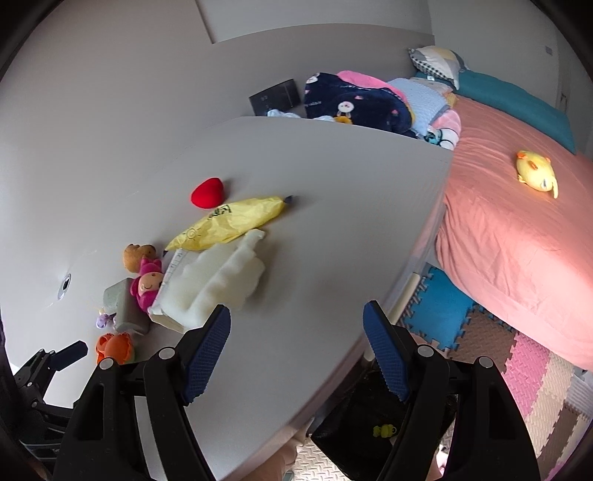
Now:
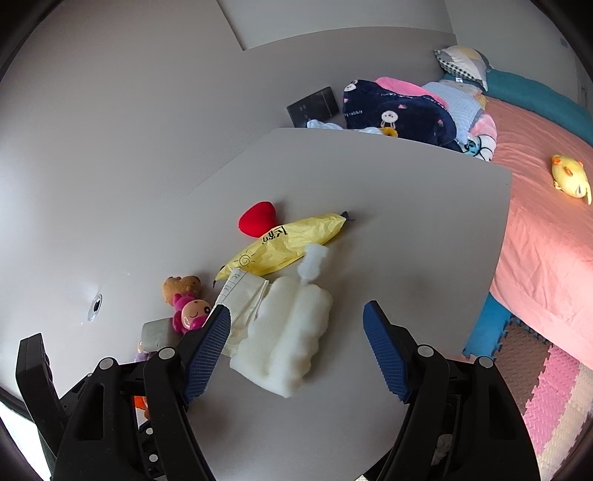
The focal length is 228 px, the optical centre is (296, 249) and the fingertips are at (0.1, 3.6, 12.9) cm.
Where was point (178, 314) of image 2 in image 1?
[136, 281]
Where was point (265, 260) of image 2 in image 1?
[210, 235]
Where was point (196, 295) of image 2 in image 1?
[153, 266]
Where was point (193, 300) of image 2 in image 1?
[150, 272]
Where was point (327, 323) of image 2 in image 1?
[254, 288]
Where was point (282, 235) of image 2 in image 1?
[226, 213]
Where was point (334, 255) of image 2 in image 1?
[271, 235]
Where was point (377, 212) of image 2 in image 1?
[319, 197]
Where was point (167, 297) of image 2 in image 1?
[126, 263]
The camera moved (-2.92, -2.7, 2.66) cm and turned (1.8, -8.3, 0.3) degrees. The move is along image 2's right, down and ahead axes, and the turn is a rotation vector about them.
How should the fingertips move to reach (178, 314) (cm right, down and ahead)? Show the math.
Same point in image 1: (136, 281)
Lens distortion: too large to triangulate
Depth: about 17.9 cm
Right of the camera: about -10.6 cm
Down from the camera: about 5.9 cm
Offset = (right, down, depth) - fingertips = (-10.6, 5.9, 17.9) - (0.1, 3.6, 12.9) = (-10.7, 2.3, 5.0) cm
Would the fingertips close on that exact spot? no
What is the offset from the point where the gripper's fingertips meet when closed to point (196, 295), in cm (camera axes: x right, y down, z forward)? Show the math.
Same point in image 1: (153, 266)
Lens distortion: too large to triangulate
Depth: about 21.7 cm
Right of the camera: about -10.4 cm
Down from the camera: about 4.8 cm
Offset = (right, down, depth) - fingertips = (-10.4, 4.8, 21.7) - (0.1, 3.6, 12.9) = (-10.5, 1.2, 8.8) cm
Would the fingertips close on that exact spot? no
